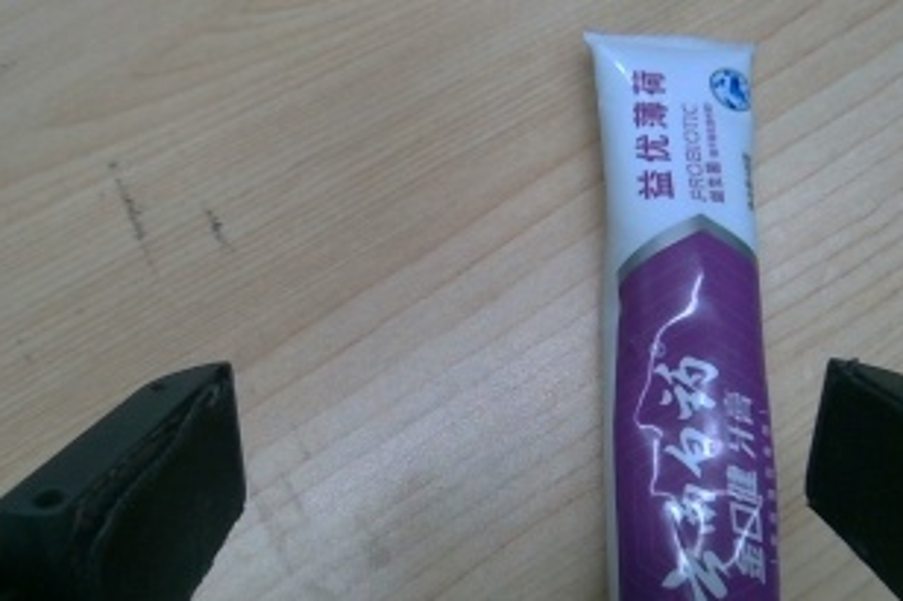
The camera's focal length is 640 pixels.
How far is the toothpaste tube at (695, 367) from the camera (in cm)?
13.2
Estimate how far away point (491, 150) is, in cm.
17.5
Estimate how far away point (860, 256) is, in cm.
15.6
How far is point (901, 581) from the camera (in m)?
0.080
